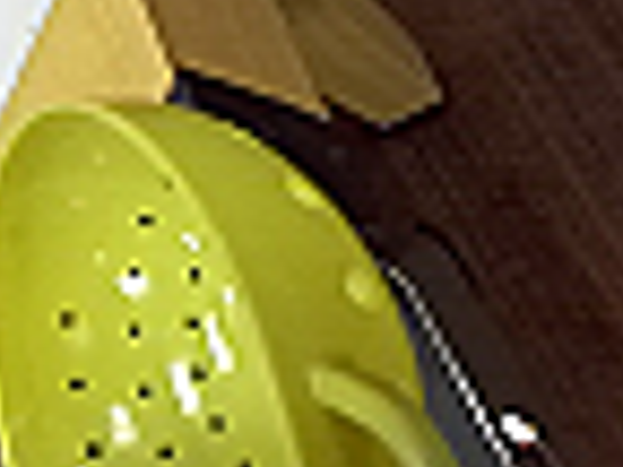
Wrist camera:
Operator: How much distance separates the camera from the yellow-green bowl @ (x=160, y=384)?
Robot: 216 mm
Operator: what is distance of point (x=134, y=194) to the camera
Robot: 208 mm
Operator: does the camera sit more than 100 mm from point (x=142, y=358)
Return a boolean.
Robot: True
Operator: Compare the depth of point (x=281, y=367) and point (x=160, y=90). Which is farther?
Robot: Point (x=160, y=90)
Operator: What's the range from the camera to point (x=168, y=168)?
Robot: 152 mm
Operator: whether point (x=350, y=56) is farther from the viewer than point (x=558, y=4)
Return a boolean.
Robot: False
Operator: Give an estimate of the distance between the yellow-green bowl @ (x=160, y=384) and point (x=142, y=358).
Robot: 9 mm
